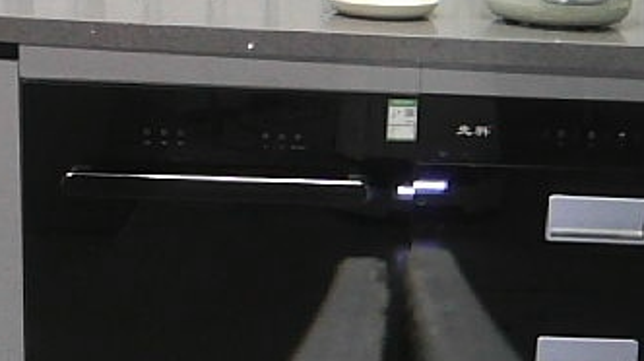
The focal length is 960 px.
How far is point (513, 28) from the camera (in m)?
1.533
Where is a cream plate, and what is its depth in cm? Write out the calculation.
Location: (363, 2)
Edge pixels: (330, 3), (437, 3)
Apparent size = 437 - 330 = 107 px
Real size ~ 18.3 cm
Depth = focal length * real size / apparent size = 960 * 18.3 / 107 = 164.2 cm
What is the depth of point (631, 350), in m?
1.543
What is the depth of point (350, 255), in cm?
148.0
